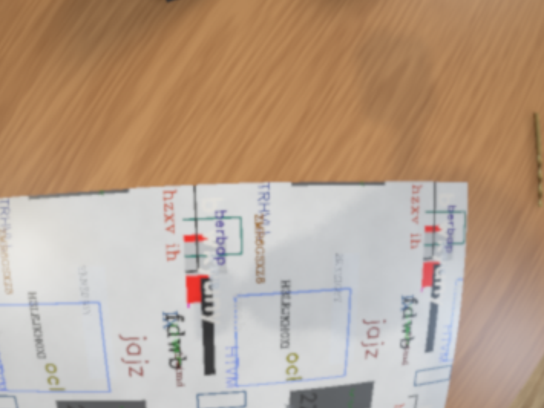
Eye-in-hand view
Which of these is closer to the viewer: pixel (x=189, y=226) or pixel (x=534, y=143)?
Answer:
pixel (x=189, y=226)
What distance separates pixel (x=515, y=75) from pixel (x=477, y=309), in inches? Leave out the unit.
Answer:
5.9
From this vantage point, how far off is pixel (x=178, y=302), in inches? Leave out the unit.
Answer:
8.5
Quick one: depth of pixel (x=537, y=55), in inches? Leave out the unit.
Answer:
9.9
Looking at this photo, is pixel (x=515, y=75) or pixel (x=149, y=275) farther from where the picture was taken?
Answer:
pixel (x=515, y=75)
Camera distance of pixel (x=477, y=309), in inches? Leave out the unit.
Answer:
10.0
